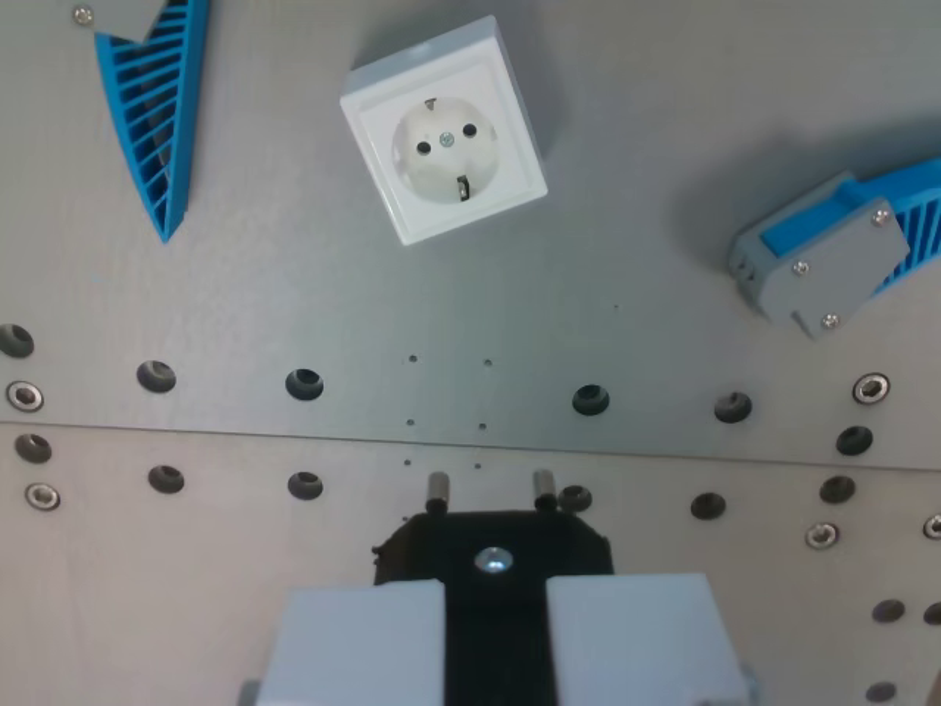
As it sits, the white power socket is 5.2 centimetres tall.
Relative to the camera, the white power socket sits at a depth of 34.1 centimetres.
